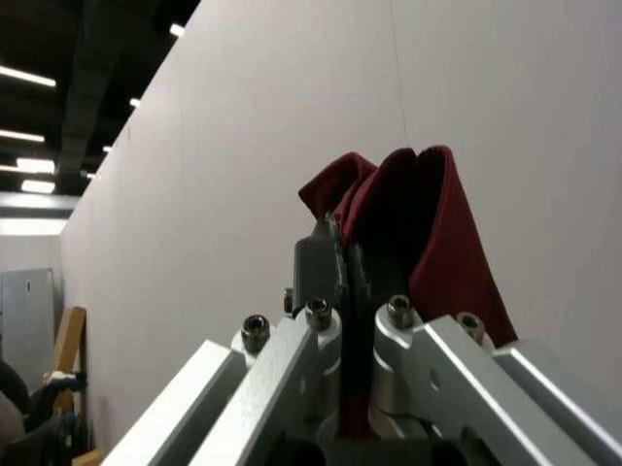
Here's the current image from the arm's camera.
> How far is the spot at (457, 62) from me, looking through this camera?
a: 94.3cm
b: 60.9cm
b
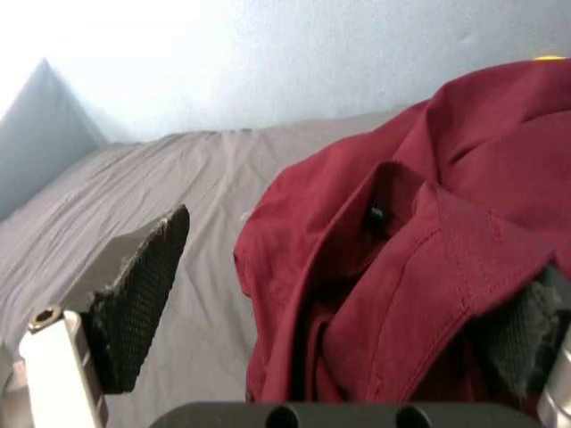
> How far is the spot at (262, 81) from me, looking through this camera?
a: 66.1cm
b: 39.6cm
a
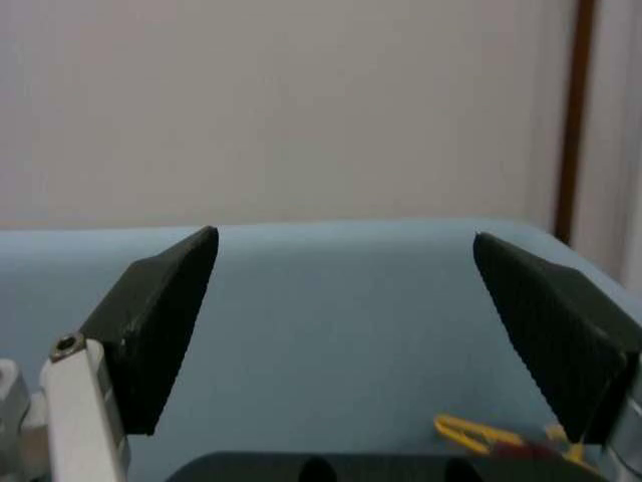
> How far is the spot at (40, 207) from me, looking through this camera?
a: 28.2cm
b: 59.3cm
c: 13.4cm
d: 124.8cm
b
